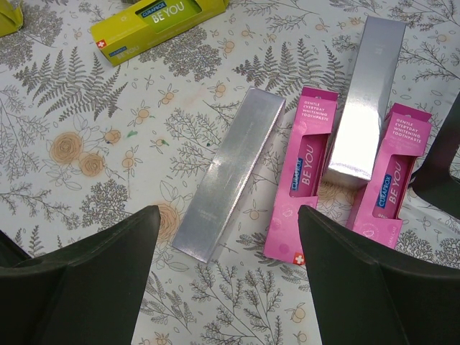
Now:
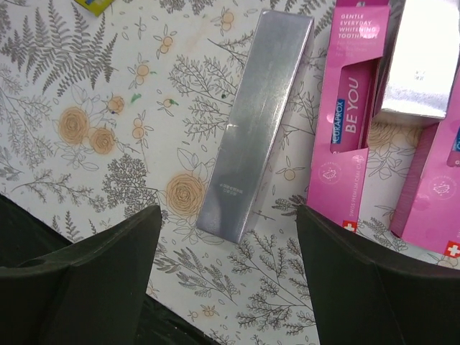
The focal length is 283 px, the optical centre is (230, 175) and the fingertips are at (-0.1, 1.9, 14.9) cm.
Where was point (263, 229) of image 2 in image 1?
[226, 260]
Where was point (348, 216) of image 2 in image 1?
[299, 249]
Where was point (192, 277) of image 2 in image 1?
[152, 303]
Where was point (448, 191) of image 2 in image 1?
[373, 235]
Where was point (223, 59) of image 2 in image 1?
[212, 117]
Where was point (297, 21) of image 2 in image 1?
[274, 99]
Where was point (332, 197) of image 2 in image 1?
[288, 232]
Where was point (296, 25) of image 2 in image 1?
[273, 101]
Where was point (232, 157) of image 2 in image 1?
[212, 188]
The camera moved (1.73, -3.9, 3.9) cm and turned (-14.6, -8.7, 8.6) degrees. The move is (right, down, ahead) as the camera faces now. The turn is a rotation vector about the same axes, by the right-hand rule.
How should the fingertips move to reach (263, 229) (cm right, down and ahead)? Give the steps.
In image 1: (226, 260)
Lens distortion: small
With the camera's turn undone = (226, 260) rotated by (14.6, 8.7, -8.6) degrees = (276, 183)
Parallax in y = 183 − 229 = -46 px
Pixels from centre = 183 − 175 = 8 px
Depth = (focal length × move down − pixels from centre × move ahead) ÷ parallax = (283 × (-3.9) − 8 × 3.9) ÷ (-46) = (-1103.7 − 31.2) ÷ (-46) = -1134.9 ÷ (-46) = 24.7 cm
Right of the camera = (x − centre x) × depth ÷ focal length = (263 − 230) × 24.7 ÷ 283 = 2.9 cm
Down from the camera = (y − centre y) × depth ÷ focal length = (229 − 175) × 24.7 ÷ 283 = 4.7 cm
Offset = (right, down, depth) − fingertips = (2.9, 4.7, 24.7) − (-0.1, 1.9, 14.9) = (3.0, 2.8, 9.8) cm
Between the fingers? no
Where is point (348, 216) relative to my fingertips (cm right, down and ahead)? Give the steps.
In image 1: (299, 249)
Lens distortion: small
With the camera's turn undone = (299, 249) rotated by (14.6, 8.7, -8.6) degrees = (349, 163)
Parallax in y = 163 − 216 = -53 px
Pixels from centre = 163 − 175 = -12 px
Depth = (focal length × move down − pixels from centre × move ahead) ÷ parallax = (283 × (-3.9) − (-12) × 3.9) ÷ (-53) = (-1103.7 − (-46.8)) ÷ (-53) = -1056.9 ÷ (-53) = 19.9 cm
Right of the camera = (x − centre x) × depth ÷ focal length = (348 − 230) × 19.9 ÷ 283 = 8.3 cm
Down from the camera = (y − centre y) × depth ÷ focal length = (216 − 175) × 19.9 ÷ 283 = 2.9 cm
Offset = (right, down, depth) − fingertips = (8.3, 2.9, 19.9) − (-0.1, 1.9, 14.9) = (8.4, 1.0, 5.0) cm
Between the fingers? no
